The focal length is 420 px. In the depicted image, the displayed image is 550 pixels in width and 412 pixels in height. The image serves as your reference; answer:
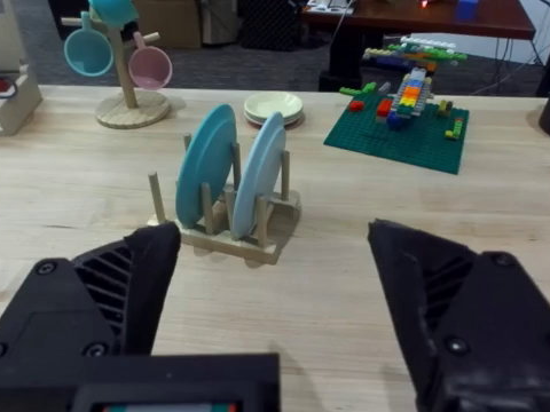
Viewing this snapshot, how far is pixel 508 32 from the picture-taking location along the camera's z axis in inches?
46.67

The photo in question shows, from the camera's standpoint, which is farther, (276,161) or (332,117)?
(332,117)

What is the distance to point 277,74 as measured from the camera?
274.9 cm

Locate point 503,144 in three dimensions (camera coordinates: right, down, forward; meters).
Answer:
(0.286, -0.077, 0.525)

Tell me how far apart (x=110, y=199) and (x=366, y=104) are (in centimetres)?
36.6

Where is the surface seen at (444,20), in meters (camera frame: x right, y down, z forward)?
(0.505, -0.557, 1.247)

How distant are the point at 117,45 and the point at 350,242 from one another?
1.238 feet

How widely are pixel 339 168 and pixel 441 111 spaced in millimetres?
191

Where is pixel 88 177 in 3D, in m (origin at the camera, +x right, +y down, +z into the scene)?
(-0.211, -0.032, 0.473)

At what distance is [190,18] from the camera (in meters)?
2.988

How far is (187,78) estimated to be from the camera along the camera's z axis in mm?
2703

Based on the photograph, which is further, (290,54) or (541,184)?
(290,54)

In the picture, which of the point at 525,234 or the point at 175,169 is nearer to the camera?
the point at 525,234

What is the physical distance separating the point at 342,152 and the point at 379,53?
0.449 feet

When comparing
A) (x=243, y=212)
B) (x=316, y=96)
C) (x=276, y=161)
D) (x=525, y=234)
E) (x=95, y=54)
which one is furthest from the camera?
(x=316, y=96)

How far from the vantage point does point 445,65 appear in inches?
106.95

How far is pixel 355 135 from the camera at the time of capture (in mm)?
537

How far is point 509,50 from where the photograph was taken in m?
2.667

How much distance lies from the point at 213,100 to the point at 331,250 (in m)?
0.337

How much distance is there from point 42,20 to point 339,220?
4.175m

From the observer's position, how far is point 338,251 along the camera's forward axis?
15.26 inches

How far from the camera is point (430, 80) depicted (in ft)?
1.693

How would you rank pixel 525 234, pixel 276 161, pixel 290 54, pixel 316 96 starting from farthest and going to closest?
pixel 290 54 > pixel 316 96 > pixel 525 234 > pixel 276 161
